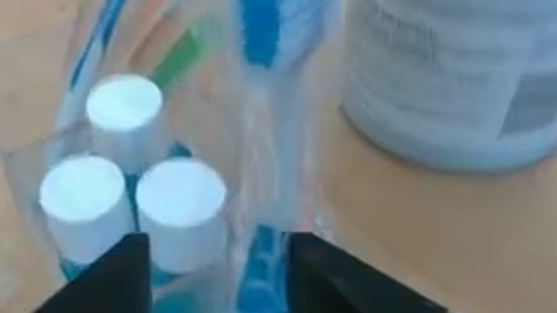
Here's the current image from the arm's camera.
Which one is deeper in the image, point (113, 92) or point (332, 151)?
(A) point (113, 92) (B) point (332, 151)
(B)
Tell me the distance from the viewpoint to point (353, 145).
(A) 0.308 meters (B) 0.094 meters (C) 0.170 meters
(A)
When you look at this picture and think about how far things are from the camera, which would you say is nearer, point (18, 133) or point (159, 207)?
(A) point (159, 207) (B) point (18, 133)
(A)
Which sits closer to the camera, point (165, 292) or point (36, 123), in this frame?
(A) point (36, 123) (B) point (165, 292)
(B)
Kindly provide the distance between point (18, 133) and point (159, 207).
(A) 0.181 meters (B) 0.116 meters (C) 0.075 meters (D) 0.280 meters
(A)
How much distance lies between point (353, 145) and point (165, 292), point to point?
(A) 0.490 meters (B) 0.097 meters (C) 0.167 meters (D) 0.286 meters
(C)
